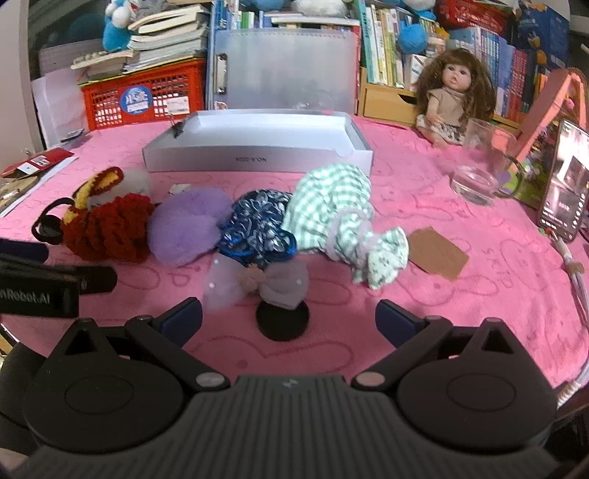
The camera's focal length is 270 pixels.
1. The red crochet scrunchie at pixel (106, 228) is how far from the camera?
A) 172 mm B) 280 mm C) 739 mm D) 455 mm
A
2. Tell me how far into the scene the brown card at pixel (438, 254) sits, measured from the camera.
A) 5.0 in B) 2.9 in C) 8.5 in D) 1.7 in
C
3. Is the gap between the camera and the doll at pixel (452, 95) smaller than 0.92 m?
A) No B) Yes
B
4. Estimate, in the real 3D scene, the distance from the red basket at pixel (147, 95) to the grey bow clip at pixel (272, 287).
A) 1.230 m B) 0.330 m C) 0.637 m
C
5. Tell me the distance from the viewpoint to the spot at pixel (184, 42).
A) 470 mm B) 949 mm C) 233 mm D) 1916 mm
A
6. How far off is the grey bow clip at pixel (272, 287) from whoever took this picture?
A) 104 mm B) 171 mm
B
